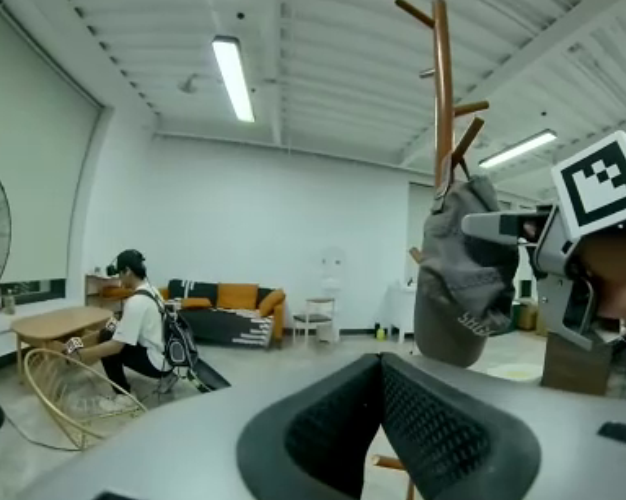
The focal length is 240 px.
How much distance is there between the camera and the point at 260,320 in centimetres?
386.1

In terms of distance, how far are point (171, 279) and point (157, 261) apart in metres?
0.429

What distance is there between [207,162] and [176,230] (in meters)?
1.370

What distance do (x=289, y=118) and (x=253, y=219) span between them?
73.98 inches

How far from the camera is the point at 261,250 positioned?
15.085 feet

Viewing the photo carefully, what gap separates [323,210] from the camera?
4.643 m

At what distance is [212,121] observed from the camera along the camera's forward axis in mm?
4148

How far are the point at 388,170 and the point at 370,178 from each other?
0.449 metres

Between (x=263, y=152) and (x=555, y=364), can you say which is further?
(x=263, y=152)

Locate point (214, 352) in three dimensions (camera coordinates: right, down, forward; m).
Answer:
(-1.496, 1.498, 3.582)

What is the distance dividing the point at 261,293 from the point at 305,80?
3505mm

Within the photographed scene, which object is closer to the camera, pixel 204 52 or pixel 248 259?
pixel 204 52

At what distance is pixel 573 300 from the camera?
144mm

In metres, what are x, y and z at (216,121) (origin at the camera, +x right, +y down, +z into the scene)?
(-1.826, -2.247, 4.157)

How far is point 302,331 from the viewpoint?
4.609m

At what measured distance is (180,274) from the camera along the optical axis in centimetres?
452.6

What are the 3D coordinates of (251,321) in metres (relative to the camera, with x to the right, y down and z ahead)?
(-0.963, 1.100, 3.853)

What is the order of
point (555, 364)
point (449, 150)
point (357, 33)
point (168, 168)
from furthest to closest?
point (168, 168)
point (357, 33)
point (555, 364)
point (449, 150)

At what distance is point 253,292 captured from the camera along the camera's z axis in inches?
179.15

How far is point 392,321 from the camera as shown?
463.7cm

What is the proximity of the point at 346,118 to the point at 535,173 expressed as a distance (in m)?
4.095

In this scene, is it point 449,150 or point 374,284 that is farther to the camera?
point 374,284

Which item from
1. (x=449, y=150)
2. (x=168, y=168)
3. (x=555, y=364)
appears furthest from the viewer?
(x=168, y=168)
